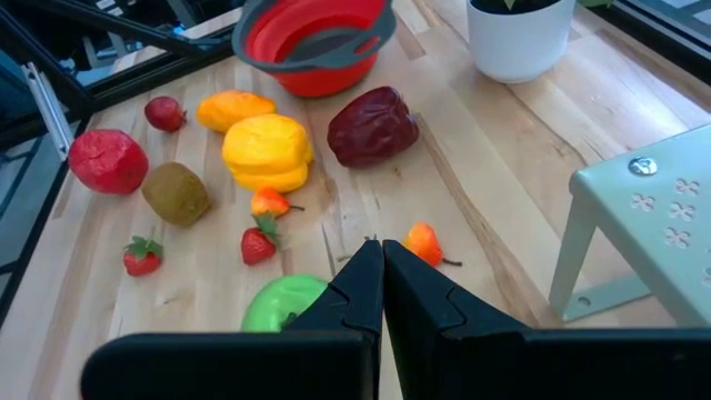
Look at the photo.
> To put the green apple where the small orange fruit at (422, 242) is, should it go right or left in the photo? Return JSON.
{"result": "right"}
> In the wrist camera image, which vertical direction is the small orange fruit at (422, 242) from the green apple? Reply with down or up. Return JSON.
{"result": "up"}
